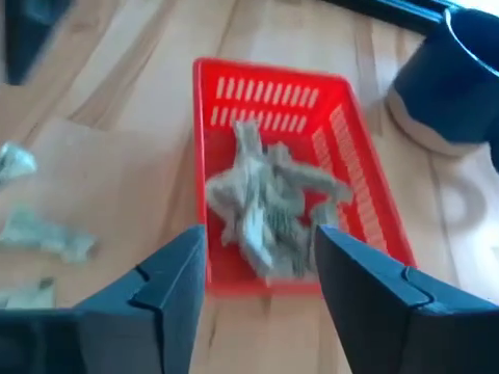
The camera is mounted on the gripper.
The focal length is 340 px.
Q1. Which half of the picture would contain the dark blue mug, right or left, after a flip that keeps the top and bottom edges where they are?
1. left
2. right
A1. 1

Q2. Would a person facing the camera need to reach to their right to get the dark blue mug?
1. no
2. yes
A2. 1

